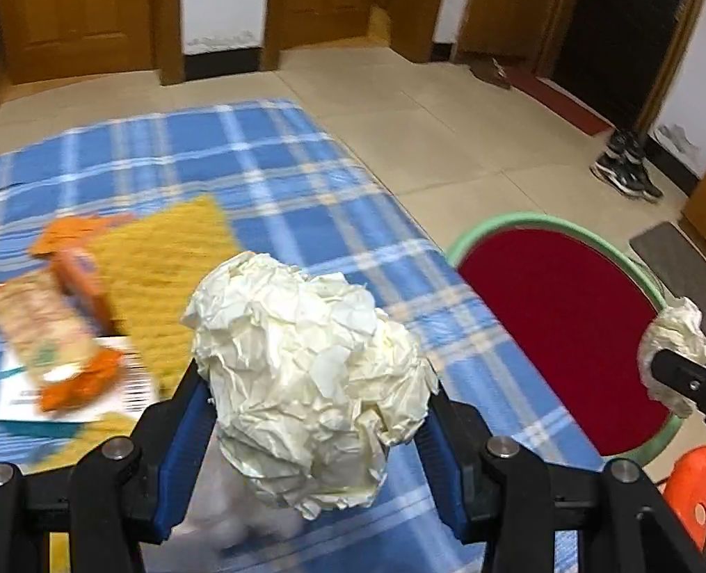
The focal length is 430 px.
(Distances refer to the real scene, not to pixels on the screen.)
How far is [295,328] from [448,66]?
2.492m

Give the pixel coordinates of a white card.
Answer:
(22, 400)

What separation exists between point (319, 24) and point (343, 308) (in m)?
2.363

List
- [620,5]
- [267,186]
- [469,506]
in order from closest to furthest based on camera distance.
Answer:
1. [469,506]
2. [267,186]
3. [620,5]

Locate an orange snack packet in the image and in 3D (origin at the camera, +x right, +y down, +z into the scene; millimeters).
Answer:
(51, 335), at (-137, 25, 160)

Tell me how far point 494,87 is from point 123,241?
2366 mm

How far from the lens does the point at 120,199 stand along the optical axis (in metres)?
0.280

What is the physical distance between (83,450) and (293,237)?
192mm

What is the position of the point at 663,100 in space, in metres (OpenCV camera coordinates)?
(1.786, -0.989, 1.771)

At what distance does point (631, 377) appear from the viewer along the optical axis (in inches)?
13.98

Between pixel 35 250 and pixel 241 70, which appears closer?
pixel 35 250

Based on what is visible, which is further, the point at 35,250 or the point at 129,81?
the point at 129,81

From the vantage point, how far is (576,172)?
1.614m

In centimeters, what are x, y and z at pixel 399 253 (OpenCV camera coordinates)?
(3.2, -2.3, 29.6)

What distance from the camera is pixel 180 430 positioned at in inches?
3.17

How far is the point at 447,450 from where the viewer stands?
0.082 m

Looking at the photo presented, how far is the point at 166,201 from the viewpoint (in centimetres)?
28.8

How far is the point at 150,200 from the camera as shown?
0.285 metres

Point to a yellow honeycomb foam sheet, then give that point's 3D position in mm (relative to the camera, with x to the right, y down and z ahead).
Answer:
(169, 276), at (-87, -4, 190)

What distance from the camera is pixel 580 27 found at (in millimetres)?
2131
